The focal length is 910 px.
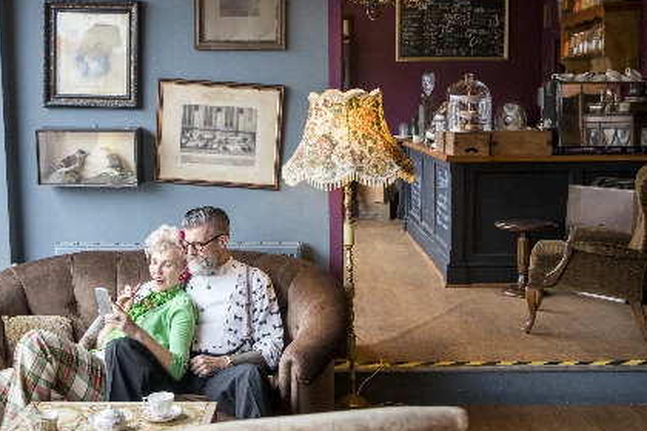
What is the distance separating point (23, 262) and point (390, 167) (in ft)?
6.46

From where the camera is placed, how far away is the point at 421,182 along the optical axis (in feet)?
26.7

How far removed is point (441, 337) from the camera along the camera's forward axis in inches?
203

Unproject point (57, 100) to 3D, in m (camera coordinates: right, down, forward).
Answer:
(-1.29, -0.56, 4.39)

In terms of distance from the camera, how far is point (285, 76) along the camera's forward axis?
14.4 ft

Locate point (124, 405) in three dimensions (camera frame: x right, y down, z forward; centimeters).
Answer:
(-67, 64, 308)

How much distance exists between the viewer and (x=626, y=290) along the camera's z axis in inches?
206

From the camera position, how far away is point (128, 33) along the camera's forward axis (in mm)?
4357

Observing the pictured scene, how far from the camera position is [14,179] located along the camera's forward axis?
14.7 feet

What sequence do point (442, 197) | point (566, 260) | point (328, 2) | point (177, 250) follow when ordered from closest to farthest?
point (177, 250)
point (328, 2)
point (566, 260)
point (442, 197)

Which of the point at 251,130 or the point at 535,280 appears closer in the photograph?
the point at 251,130

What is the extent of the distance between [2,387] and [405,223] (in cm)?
615

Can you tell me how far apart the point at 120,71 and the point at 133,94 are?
13cm

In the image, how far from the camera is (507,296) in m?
6.29

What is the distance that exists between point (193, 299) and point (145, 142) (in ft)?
3.46

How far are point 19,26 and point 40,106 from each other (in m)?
0.40

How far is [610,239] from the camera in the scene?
5.69 meters

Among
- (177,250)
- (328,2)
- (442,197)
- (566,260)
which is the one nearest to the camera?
(177,250)

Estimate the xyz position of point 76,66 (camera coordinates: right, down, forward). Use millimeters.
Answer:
(-1194, -718, 4377)

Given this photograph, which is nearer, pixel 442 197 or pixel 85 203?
pixel 85 203

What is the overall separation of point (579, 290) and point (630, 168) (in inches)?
58.1

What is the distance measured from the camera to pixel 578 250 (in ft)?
17.4

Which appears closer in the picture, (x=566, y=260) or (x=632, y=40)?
(x=566, y=260)
